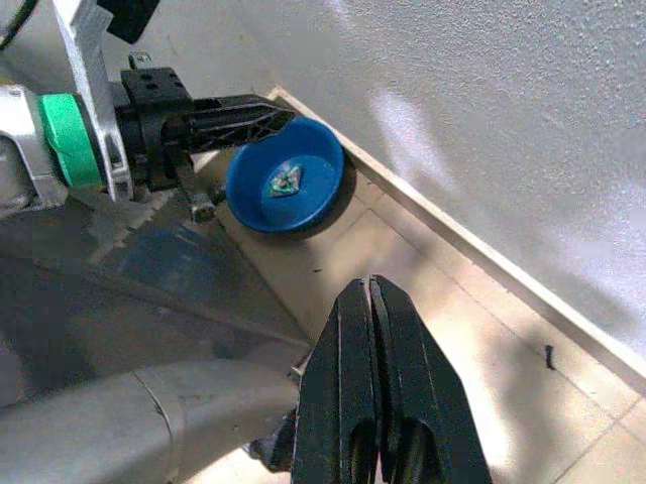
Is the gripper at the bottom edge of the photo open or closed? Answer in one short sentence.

The gripper looks closed, with its black fingers together.

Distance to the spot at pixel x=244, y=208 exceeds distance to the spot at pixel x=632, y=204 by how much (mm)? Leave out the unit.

675

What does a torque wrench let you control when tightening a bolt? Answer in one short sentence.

It lets you control how much twisting force is applied to the bolt.

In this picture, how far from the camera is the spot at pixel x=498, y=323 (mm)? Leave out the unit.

759

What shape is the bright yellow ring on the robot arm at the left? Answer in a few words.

The ring is green, not yellow; it's a round band.

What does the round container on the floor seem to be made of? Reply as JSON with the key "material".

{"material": "plastic"}

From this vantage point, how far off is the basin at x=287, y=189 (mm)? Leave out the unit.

1003

